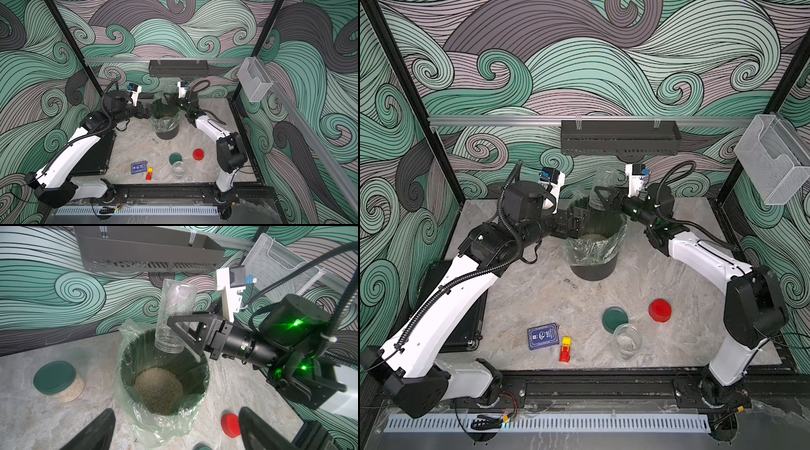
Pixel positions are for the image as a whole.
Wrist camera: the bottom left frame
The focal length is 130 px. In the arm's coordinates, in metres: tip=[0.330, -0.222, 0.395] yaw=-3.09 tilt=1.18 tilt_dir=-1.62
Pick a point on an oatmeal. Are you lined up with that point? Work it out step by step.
Oatmeal: pixel (158, 391)
Where the gripper would land, going straight down: (154, 435)
Error right in the image ~ 0.018 m
Error up in the image ~ 0.129 m
Image right, in the arm's axes = (cos(yaw), sin(yaw)) = (cos(-3.09), sin(-3.09)) = (-0.999, -0.052)
Image up, in the arm's axes = (-sin(yaw), cos(yaw)) = (0.052, -0.999)
Move = error right * image right + error up * image up = 0.018 * (-0.999, -0.052) + 0.129 * (0.052, -0.999) = (-0.011, -0.130) m
Goal = tip + move = (0.330, -0.222) + (-0.011, -0.130) = (0.319, -0.352) m
Distance to move = sqrt((-0.011)**2 + (-0.130)**2) = 0.130 m
Lined up (within 0.02 m)? 0.130 >= 0.02, so no
